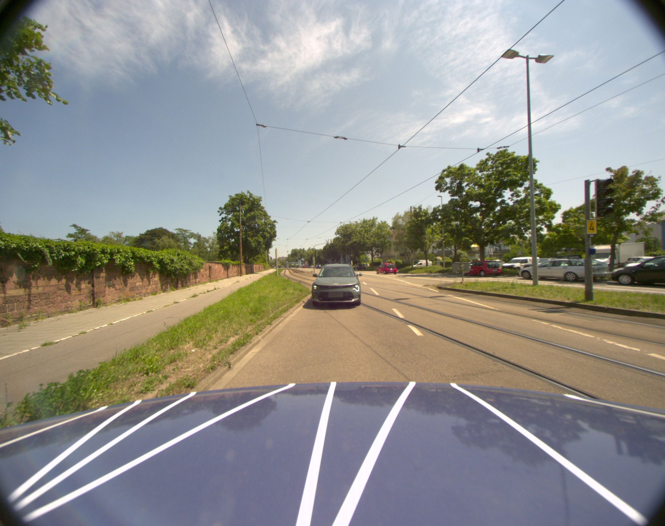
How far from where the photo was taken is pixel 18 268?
6477mm

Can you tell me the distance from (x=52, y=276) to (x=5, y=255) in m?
1.87

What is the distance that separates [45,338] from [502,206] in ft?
91.2

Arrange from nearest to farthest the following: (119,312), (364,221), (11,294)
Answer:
(11,294), (119,312), (364,221)

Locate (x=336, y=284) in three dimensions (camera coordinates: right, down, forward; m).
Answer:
(0.09, 0.66, 8.18)

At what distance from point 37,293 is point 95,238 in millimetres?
90579

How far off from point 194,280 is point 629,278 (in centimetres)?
2708

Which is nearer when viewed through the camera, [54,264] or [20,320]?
[20,320]

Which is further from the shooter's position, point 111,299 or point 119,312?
point 111,299

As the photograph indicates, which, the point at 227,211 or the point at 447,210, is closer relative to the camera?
the point at 447,210

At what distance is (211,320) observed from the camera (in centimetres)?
677

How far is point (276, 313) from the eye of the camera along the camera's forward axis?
307 inches

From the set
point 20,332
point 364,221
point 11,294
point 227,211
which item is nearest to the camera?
point 20,332

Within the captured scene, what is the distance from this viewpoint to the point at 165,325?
6709 millimetres

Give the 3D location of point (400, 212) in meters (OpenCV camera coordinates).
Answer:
(15.05, -12.00, 52.68)

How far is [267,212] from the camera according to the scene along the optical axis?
152ft

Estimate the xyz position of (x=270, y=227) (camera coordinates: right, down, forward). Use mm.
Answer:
(-13781, -8262, 50360)

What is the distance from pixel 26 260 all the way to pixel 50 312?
71.7 inches

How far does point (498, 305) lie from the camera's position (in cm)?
850

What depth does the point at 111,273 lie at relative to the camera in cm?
978

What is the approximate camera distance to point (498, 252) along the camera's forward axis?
5844 centimetres

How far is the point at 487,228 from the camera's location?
2664 centimetres

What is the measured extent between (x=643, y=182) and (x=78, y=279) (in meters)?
26.5
